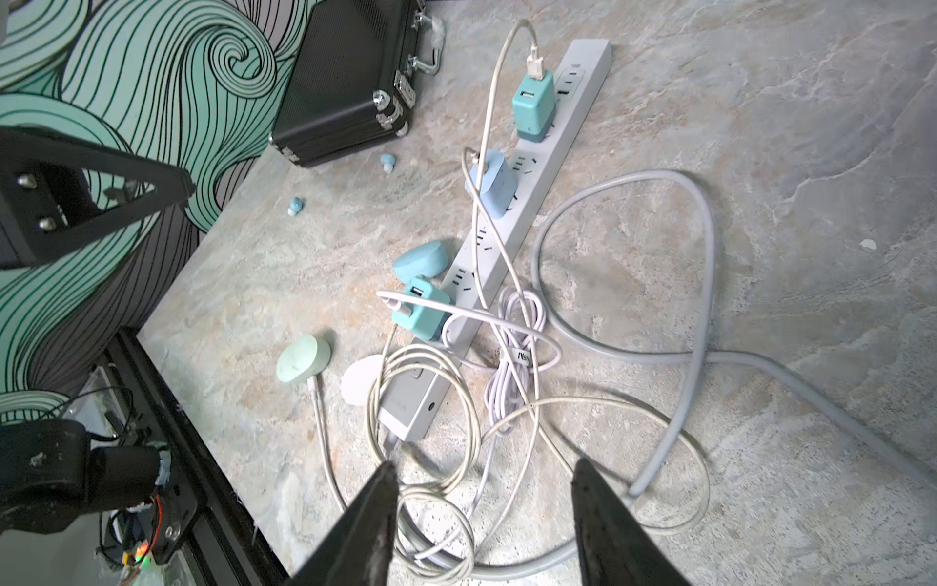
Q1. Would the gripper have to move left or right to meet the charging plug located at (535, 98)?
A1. right

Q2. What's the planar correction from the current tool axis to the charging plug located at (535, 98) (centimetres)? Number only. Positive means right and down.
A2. (5.1, -9.9)

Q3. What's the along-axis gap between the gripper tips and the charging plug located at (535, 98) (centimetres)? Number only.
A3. 28.1

